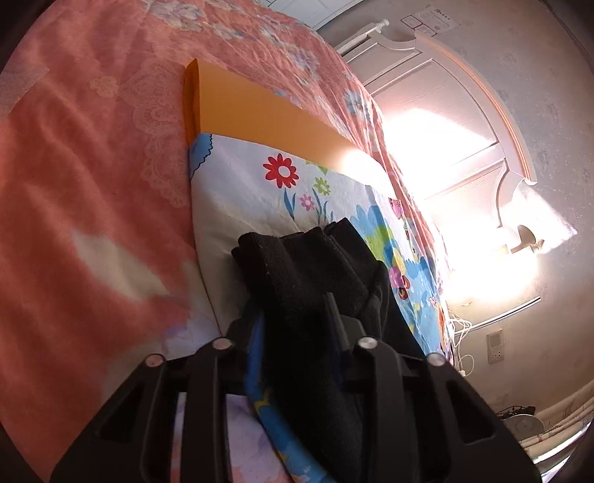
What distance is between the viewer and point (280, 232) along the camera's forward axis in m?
0.179

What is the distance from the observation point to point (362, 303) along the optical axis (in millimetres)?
158

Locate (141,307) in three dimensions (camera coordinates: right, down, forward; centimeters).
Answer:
(-7.5, 3.0, 9.1)

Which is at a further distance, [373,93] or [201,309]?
[373,93]

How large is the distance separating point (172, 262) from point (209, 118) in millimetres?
123

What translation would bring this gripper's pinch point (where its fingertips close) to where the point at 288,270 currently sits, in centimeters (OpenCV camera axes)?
(-0.4, -2.0, 0.1)

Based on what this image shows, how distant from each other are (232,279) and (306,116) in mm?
289

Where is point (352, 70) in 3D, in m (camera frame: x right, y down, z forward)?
(0.335, -1.031, 1.033)

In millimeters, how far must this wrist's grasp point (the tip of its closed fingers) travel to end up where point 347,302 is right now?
41

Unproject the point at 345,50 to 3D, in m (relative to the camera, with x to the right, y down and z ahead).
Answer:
(0.313, -1.232, 1.037)

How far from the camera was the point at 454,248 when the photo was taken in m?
0.822

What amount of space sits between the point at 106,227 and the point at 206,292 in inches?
2.76

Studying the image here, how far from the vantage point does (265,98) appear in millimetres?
241

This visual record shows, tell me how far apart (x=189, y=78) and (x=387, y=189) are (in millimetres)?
477

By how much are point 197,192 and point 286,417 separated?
0.513 ft

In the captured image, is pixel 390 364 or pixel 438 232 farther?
pixel 438 232

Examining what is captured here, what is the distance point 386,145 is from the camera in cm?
74.9

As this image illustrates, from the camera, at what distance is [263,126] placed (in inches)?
8.27

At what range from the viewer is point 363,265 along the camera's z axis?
0.642 feet

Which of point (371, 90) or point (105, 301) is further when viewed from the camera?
point (371, 90)

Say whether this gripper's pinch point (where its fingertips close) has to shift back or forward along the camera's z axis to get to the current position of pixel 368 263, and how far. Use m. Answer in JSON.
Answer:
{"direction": "forward", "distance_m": 0.071}

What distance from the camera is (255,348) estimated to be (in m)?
0.081

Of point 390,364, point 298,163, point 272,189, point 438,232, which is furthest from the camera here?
point 438,232

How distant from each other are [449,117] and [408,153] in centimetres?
29.0

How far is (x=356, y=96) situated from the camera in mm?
650

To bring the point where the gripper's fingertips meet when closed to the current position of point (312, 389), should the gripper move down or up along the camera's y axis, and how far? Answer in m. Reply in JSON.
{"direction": "down", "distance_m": 0.042}

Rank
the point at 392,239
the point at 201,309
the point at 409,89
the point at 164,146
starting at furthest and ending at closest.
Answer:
the point at 409,89 > the point at 392,239 > the point at 164,146 > the point at 201,309
